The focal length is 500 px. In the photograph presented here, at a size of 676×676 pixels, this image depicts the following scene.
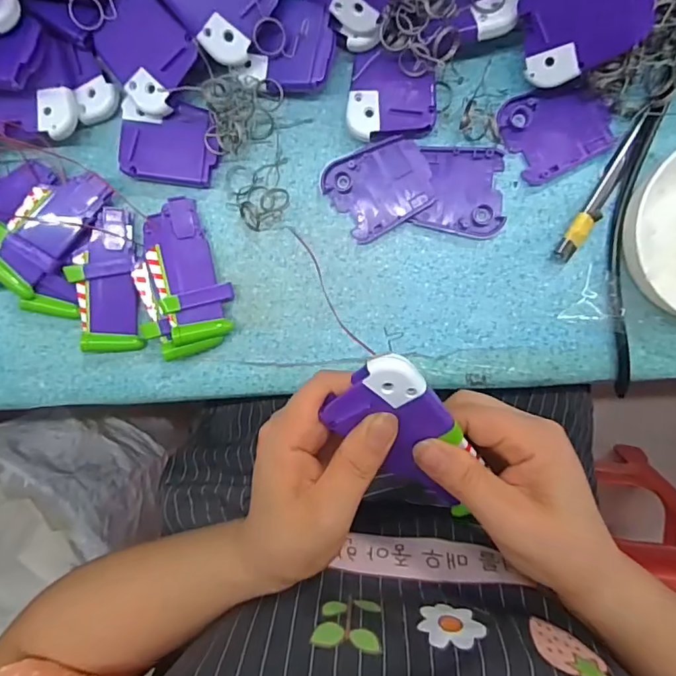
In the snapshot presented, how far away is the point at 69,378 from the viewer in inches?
13.45

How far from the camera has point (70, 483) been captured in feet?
2.24

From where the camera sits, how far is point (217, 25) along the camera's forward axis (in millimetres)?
281

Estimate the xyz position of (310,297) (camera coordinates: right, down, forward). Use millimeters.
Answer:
(-18, -26, 326)

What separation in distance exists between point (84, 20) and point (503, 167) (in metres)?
0.26

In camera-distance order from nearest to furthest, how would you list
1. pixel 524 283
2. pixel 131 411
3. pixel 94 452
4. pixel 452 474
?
1. pixel 452 474
2. pixel 524 283
3. pixel 94 452
4. pixel 131 411

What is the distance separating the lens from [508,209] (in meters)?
0.31

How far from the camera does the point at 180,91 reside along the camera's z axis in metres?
0.30

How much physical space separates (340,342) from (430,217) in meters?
0.10

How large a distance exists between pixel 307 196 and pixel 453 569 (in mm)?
253

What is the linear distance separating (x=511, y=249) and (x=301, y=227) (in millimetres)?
133

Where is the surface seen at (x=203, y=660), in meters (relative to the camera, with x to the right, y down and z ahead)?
(-0.069, 0.166, 0.259)

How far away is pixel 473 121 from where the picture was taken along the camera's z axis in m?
0.31

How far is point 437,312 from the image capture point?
12.63 inches

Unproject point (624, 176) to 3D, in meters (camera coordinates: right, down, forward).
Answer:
(0.172, -0.096, 0.300)

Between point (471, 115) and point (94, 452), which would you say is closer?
point (471, 115)

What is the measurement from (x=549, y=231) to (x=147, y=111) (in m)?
0.26

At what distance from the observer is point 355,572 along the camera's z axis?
1.028ft

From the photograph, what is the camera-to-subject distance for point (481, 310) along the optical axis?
31.8cm

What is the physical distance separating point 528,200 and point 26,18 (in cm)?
31.2

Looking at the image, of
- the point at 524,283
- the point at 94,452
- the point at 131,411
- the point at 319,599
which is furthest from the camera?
the point at 131,411

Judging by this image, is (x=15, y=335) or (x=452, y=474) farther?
(x=15, y=335)

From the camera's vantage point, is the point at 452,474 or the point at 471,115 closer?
the point at 452,474
